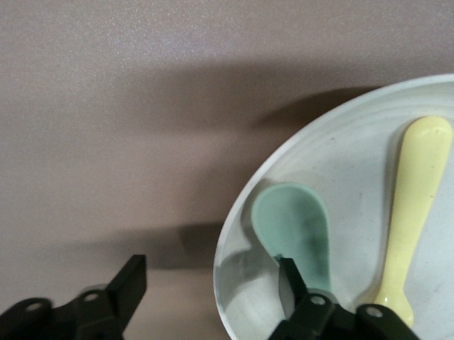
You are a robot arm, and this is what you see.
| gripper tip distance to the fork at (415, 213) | 118 millimetres. |
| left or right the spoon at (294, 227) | Right. |
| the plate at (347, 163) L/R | Right. |
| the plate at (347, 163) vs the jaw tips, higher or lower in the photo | Higher. |
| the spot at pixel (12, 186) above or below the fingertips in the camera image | Above. |
